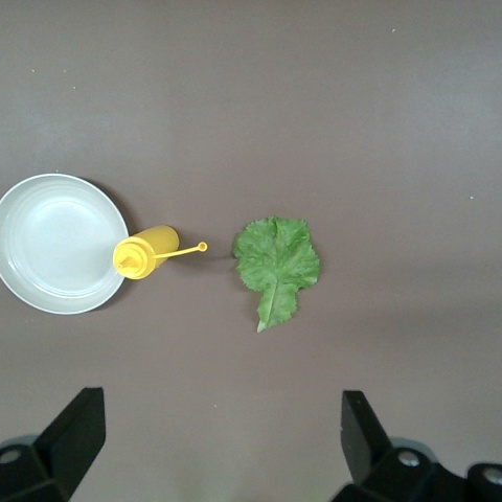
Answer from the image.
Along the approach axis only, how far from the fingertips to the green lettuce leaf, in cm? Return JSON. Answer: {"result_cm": 40.8}
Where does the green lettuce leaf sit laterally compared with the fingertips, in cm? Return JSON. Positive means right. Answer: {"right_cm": 5.1}
